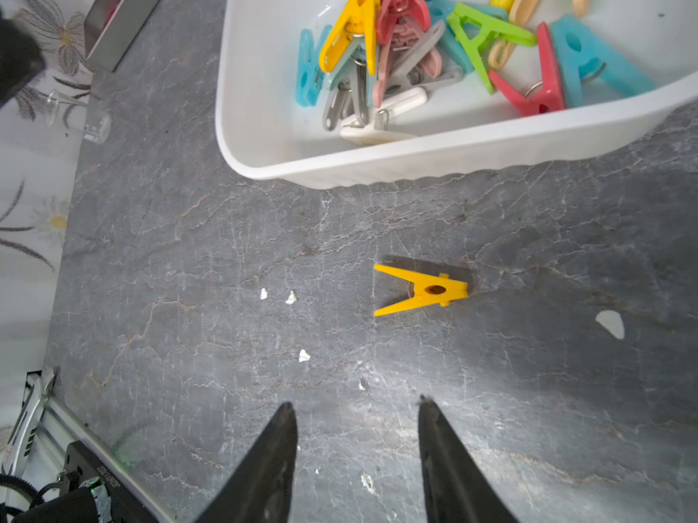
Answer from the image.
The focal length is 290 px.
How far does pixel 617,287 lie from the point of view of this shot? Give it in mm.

133 millimetres from the camera.

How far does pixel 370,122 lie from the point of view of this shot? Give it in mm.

189 millimetres from the camera.

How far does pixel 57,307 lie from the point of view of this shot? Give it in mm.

478 millimetres from the camera.

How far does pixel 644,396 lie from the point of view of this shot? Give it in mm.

126 millimetres from the camera.

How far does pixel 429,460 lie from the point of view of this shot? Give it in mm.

90 millimetres from the camera.

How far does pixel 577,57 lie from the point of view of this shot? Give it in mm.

137 millimetres from the camera.

